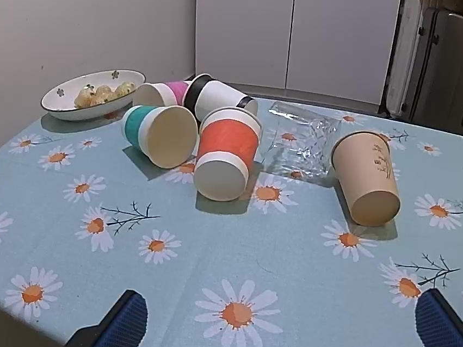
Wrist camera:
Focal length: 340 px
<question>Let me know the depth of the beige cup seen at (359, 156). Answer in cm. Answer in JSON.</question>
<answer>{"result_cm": 33.4}</answer>
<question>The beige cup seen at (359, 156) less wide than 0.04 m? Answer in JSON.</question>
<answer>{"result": false}</answer>
